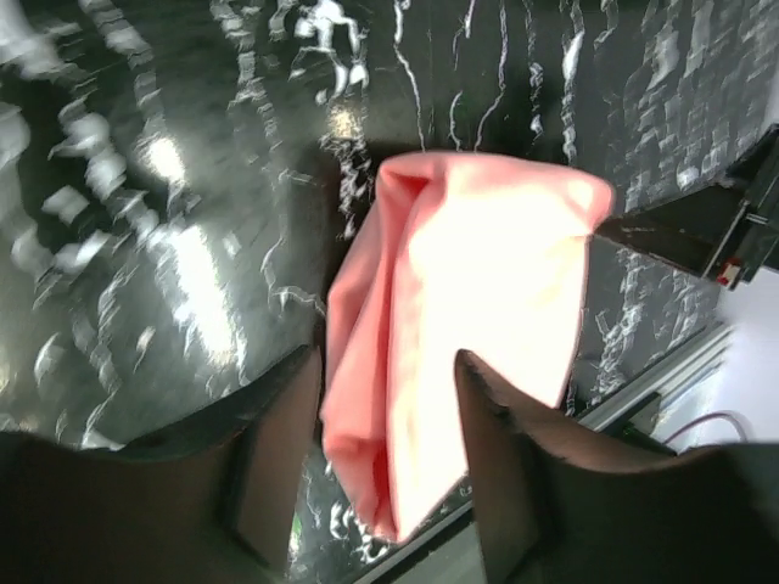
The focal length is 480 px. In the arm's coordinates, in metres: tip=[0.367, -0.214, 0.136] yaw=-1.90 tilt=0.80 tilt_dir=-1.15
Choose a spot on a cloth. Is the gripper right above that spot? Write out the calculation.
Cloth: pixel (466, 258)
Where the gripper would land: (243, 265)
Gap right in the picture ≈ 0.115 m
Gap up in the picture ≈ -0.004 m
Picture right, in the arm's axes = (cos(yaw), sin(yaw)) = (cos(-1.90), sin(-1.90)) = (-0.323, -0.946)
Picture up, in the arm's axes = (-sin(yaw), cos(yaw)) = (0.946, -0.323)
Move = gap right × picture right + gap up × picture up = 0.115 × (-0.323, -0.946) + (-0.004) × (0.946, -0.323) = (-0.041, -0.107) m
Goal = tip + move = (0.367, -0.214) + (-0.041, -0.107) = (0.326, -0.321) m
Distance to move = √((-0.041)² + (-0.107)²) = 0.115 m
Lined up (within 0.02 m)? 0.115 ≥ 0.02, so no
